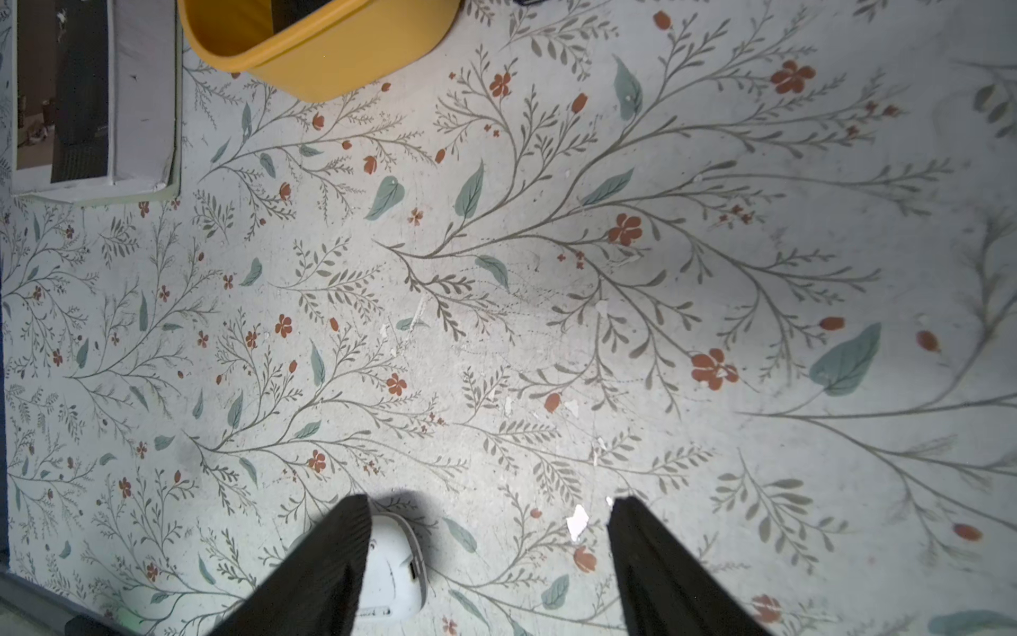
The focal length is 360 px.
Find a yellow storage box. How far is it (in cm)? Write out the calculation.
Location: (355, 41)
Edges: (195, 50), (428, 50)
Size in the image = 428 - 195 = 233 px
Real size ~ 13.0 cm
Distance from the camera = focal length * real size / size in the image = 360 * 13.0 / 233 = 20.1 cm
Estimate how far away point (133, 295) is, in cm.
33.6
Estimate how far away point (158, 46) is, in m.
0.28
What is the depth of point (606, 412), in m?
0.19
